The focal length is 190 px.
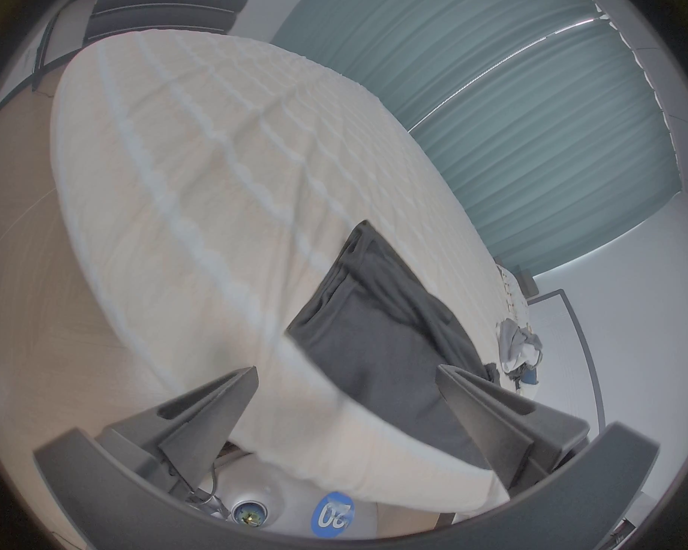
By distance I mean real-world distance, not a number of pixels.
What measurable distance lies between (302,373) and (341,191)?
0.213 m

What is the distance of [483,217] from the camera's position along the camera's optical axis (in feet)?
4.544

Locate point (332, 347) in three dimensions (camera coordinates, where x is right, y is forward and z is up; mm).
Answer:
(-9, 140, -54)

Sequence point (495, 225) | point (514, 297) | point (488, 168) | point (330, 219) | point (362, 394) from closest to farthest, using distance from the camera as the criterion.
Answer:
point (362, 394)
point (330, 219)
point (514, 297)
point (488, 168)
point (495, 225)

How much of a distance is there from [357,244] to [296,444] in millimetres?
174

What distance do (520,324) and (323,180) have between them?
1.220m

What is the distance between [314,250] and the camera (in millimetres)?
176

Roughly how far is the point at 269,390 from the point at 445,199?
0.910 m

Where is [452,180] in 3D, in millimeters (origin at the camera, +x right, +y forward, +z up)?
(857, 1329, 749)

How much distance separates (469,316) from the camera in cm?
39.7

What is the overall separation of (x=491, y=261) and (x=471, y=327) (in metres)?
1.034

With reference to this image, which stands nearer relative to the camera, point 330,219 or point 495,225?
point 330,219

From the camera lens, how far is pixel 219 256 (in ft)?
0.390

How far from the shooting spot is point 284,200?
0.174 metres

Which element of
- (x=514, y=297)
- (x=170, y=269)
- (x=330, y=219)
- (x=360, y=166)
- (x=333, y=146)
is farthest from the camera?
(x=514, y=297)

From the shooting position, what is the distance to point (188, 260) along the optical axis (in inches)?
4.10

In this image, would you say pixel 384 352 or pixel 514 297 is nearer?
pixel 384 352

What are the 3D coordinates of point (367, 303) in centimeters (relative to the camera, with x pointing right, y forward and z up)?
(2.1, 17.5, -2.6)

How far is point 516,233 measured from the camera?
1.316 metres

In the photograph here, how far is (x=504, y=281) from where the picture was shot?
1.145 metres

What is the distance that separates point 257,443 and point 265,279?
0.111 m

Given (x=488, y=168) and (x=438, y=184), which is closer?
(x=438, y=184)

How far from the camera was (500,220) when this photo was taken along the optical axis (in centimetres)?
132.5
